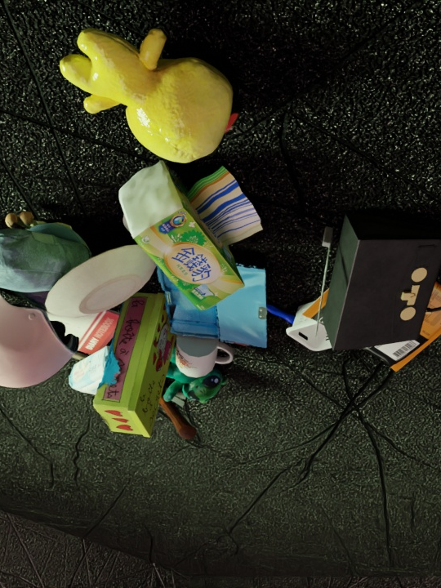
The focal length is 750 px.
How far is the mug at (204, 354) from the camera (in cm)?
134.9
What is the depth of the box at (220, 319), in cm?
120.7
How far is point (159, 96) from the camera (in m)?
0.762
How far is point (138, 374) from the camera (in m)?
1.228
